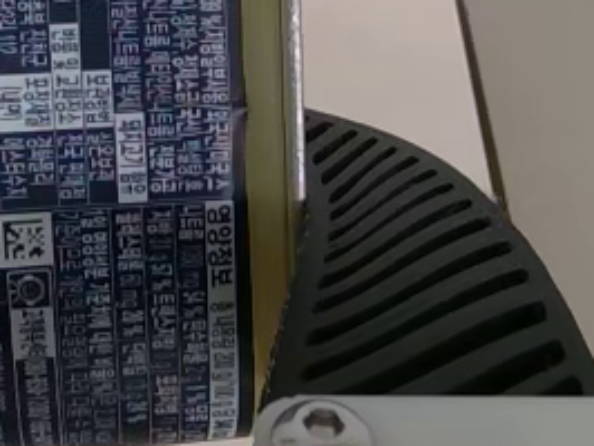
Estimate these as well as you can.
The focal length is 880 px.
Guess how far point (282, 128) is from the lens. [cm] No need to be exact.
10 centimetres
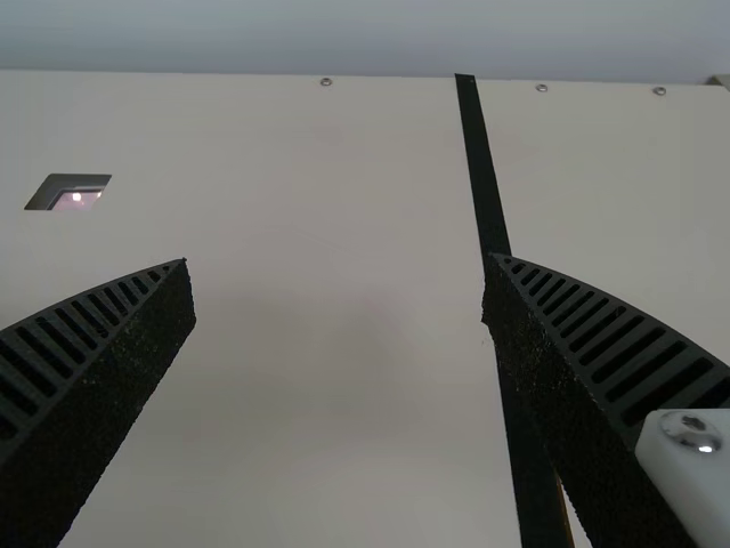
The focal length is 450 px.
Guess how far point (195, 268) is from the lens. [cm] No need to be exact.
34 centimetres
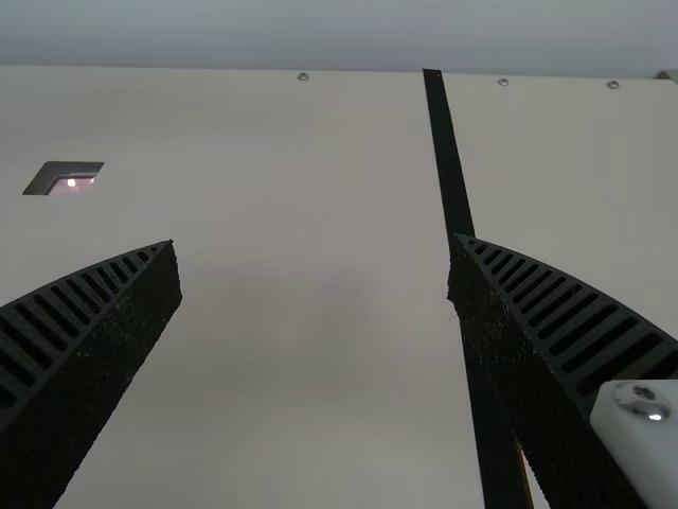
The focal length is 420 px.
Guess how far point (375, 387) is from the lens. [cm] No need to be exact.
27 centimetres
